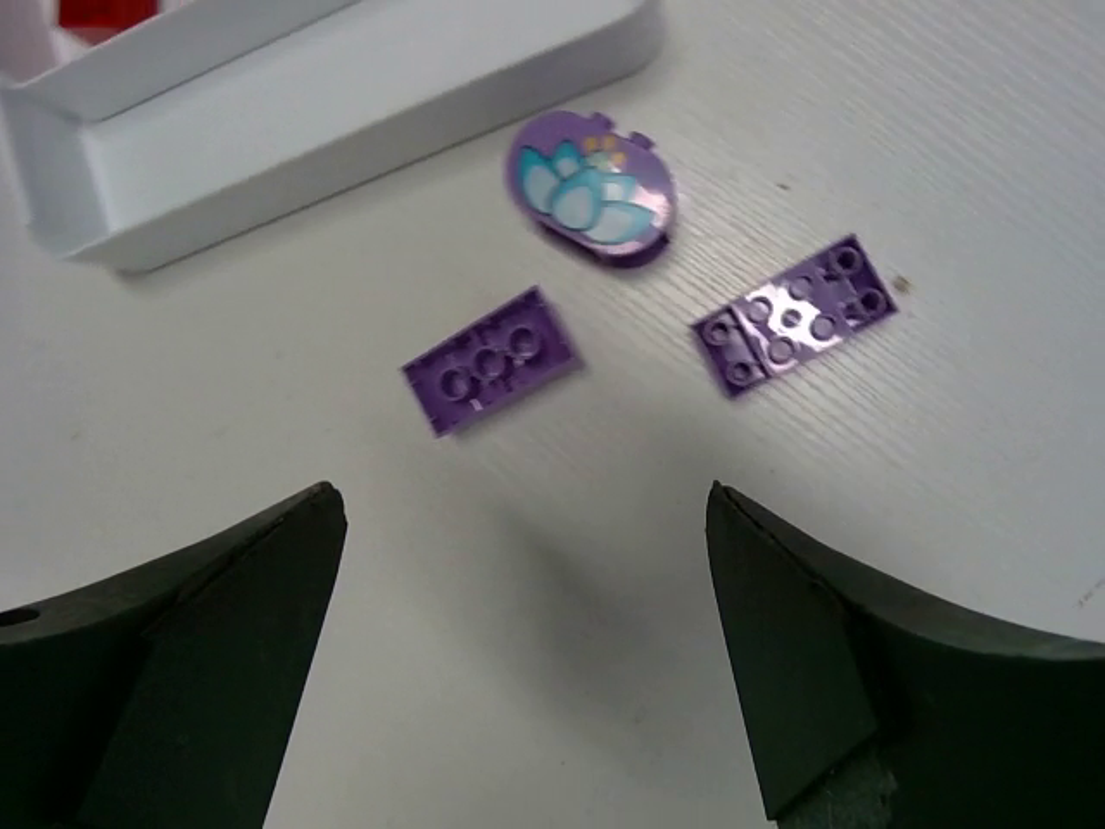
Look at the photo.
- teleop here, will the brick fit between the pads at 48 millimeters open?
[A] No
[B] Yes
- B
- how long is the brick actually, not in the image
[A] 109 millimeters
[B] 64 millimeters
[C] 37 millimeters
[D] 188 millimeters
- B
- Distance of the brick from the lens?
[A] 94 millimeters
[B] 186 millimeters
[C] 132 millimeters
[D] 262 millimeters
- D
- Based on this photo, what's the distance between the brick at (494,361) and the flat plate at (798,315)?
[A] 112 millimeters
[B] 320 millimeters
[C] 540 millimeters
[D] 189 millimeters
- A
